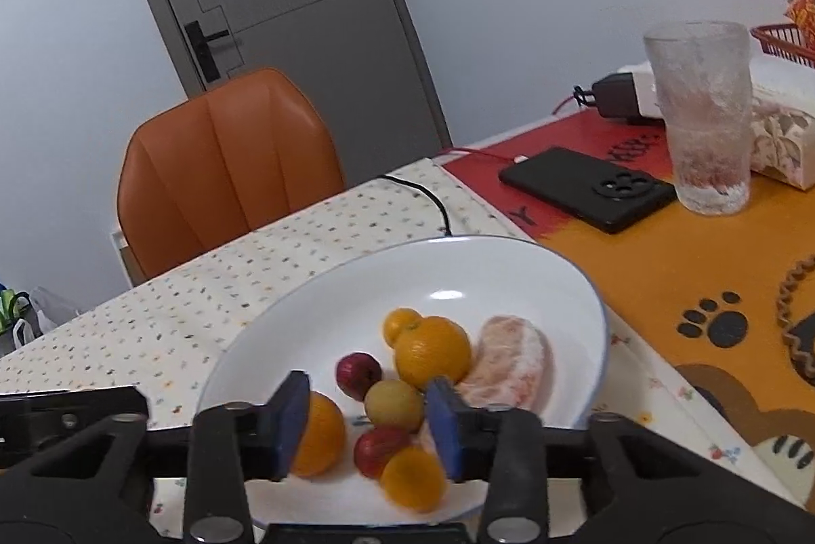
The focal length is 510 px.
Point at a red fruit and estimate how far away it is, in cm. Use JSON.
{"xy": [378, 450], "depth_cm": 20.6}
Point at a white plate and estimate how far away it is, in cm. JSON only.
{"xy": [495, 257], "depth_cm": 28.6}
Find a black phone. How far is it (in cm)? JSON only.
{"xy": [590, 189], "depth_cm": 36.9}
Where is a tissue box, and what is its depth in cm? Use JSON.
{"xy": [793, 135], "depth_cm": 25.7}
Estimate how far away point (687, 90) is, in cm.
26.0
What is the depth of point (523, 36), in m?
1.12
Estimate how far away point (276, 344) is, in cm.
30.0
